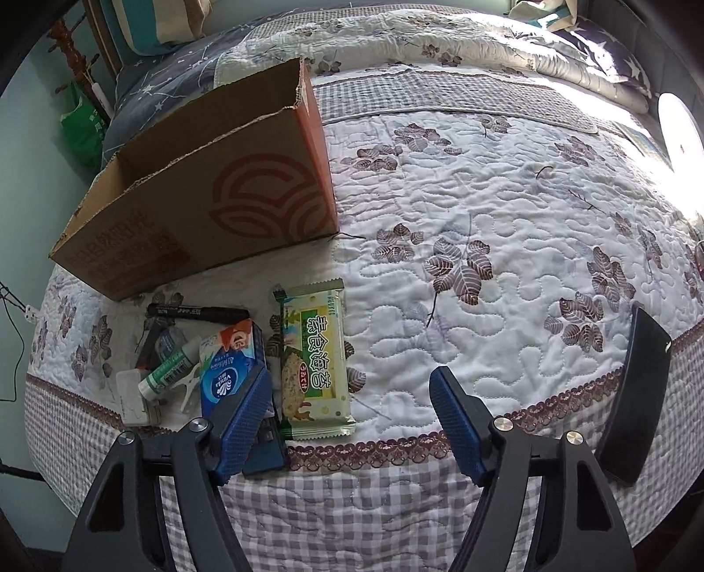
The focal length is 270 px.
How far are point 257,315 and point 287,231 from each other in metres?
0.08

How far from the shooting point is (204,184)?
0.528 feet

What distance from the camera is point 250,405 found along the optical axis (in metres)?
0.09

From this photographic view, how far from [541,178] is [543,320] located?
0.602 feet

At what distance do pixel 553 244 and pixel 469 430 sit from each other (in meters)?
0.22

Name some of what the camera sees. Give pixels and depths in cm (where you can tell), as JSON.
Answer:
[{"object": "green snack bar", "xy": [317, 361], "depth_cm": 18.4}, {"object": "quilted bed cover", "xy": [506, 211], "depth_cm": 22.1}, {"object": "black phone-like slab", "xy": [634, 396]}]

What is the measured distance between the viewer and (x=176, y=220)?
0.18 meters

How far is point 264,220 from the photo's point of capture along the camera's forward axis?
208mm

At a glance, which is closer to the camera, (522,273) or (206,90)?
(522,273)

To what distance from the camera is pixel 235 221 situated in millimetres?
201

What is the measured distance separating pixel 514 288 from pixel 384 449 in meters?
0.16

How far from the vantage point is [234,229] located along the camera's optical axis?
0.21 metres

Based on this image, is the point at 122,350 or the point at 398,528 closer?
the point at 398,528

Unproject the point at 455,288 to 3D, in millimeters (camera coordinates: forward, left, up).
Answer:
(197, -82, 9)

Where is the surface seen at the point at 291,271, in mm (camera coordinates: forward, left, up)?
(231, 49, 26)

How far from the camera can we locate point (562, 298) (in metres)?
0.18

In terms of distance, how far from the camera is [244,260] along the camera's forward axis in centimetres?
24.7

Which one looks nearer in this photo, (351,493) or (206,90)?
(351,493)
